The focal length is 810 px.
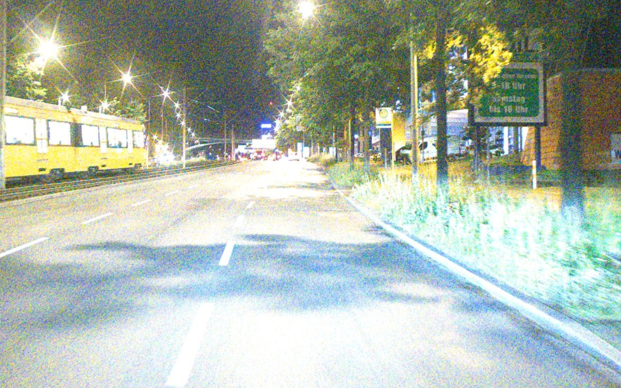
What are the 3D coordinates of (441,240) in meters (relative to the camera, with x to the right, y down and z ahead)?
(2.11, 0.71, 13.13)

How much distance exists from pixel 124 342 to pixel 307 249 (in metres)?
6.97

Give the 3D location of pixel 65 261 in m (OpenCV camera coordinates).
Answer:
(-3.46, 0.91, 11.50)

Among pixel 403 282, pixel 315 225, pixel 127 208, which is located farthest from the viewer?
pixel 127 208

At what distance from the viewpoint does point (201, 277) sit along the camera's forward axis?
10384 millimetres

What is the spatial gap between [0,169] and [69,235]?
61.6ft

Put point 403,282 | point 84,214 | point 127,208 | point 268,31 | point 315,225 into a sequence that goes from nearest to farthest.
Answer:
1. point 403,282
2. point 315,225
3. point 84,214
4. point 127,208
5. point 268,31

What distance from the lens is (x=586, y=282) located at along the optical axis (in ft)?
28.0

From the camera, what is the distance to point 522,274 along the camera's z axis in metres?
9.52

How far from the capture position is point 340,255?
1267 centimetres

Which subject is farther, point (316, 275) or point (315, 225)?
point (315, 225)

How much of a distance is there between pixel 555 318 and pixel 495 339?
2.76ft

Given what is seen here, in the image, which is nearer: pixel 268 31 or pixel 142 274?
pixel 142 274

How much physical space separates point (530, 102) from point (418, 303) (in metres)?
34.7

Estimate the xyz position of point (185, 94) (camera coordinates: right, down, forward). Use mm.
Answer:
(-11896, -9066, 76804)

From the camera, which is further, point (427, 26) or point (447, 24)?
point (427, 26)

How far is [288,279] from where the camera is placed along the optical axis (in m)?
10.2

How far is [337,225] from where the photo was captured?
59.4 ft

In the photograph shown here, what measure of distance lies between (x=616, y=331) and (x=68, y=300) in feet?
17.6

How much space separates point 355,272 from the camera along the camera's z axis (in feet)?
35.9

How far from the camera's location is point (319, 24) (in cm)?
4035

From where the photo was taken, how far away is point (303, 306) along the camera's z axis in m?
8.43

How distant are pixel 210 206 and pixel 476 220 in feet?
39.8
